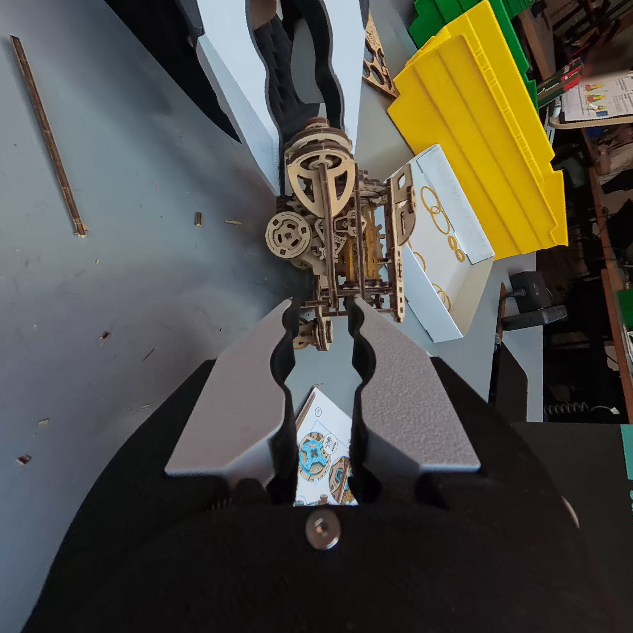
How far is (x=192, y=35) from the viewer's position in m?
0.124

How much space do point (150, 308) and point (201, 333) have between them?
1.15 inches

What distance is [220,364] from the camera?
9.3 centimetres

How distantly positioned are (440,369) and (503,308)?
45.9cm

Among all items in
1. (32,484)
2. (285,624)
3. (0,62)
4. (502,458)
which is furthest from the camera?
(0,62)

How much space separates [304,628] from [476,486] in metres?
0.040

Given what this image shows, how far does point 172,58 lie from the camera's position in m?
0.194

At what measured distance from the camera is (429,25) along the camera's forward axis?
0.483 meters

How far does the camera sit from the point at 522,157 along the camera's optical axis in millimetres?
332

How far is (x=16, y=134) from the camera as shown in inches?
5.70

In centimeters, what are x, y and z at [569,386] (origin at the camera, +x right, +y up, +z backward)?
(153.5, -42.9, -168.9)

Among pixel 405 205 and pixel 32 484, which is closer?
pixel 32 484

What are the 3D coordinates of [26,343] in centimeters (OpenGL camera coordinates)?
(-12.2, -1.2, -12.9)

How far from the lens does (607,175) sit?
10.778ft

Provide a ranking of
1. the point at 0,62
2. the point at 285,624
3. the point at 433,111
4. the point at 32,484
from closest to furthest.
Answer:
1. the point at 285,624
2. the point at 32,484
3. the point at 0,62
4. the point at 433,111

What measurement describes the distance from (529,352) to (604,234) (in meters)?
2.069

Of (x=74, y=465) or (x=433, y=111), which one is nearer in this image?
(x=74, y=465)

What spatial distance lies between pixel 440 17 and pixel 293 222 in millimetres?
566

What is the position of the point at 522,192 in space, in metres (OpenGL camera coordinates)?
(0.257, 0.152, -0.358)

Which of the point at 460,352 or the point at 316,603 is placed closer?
the point at 316,603

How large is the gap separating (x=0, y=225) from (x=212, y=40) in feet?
0.390

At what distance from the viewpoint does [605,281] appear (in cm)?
162.2

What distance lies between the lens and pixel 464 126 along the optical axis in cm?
33.9
